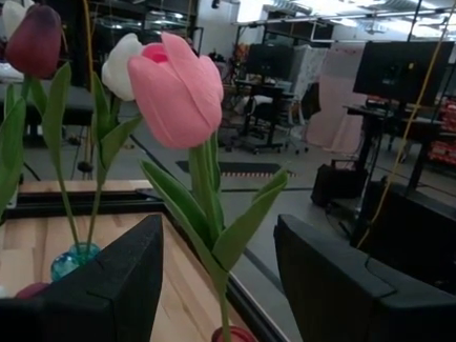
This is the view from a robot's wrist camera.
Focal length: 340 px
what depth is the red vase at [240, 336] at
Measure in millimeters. 276
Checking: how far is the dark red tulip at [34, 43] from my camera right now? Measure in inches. 8.4
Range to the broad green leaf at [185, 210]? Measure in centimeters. 18.6
